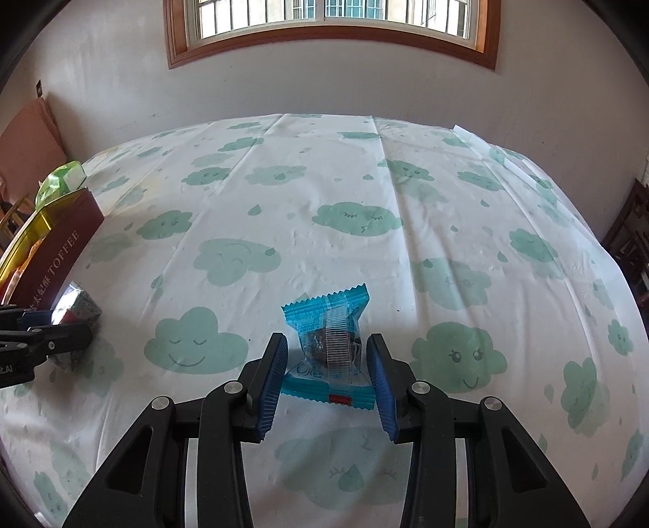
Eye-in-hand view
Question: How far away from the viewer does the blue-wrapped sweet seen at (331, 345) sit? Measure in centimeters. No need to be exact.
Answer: 10 cm

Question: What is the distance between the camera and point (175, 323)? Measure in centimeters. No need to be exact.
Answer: 14 cm

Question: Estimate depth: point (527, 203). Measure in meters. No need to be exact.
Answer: 0.24 m

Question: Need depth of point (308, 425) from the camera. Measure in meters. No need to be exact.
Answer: 0.10 m

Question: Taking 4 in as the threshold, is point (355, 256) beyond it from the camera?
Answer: yes

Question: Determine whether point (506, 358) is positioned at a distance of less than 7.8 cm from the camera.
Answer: no

